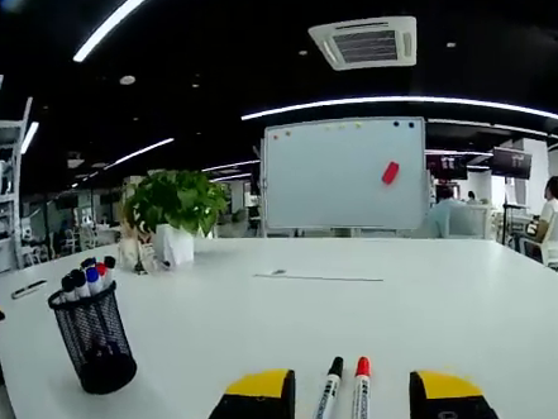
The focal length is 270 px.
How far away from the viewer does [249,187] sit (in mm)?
5310

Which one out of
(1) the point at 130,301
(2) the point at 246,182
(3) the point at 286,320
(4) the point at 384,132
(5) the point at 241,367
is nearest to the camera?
(5) the point at 241,367

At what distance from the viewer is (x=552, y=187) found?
1703 millimetres

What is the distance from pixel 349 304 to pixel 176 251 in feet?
1.98

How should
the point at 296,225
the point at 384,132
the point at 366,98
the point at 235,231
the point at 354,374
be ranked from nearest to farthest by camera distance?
the point at 354,374, the point at 384,132, the point at 296,225, the point at 366,98, the point at 235,231

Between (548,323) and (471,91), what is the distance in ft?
14.24

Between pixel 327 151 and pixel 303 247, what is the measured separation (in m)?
0.67

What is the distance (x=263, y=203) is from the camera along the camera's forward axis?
1579 millimetres

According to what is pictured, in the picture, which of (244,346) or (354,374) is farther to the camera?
(244,346)

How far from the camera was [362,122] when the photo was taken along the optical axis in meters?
1.32

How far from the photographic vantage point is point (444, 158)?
281.2 cm

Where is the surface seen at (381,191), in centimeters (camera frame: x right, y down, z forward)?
(51.6, -9.9, 129.1)

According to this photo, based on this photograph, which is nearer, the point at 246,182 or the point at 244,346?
the point at 244,346

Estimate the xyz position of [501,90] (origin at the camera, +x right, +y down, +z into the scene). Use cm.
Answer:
(316.0, -205.0, 272.5)

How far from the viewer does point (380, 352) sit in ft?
0.79

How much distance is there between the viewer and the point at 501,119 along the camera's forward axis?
12.574 feet

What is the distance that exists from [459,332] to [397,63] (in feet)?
9.92

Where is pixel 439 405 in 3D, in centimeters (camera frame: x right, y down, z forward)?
(5.6, 7.2, 6.5)

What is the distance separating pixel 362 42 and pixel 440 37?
94.0cm

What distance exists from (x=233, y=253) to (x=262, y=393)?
0.85 metres

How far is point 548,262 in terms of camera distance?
4.925ft

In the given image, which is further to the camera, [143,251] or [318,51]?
[318,51]

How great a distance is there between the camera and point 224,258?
0.83 meters
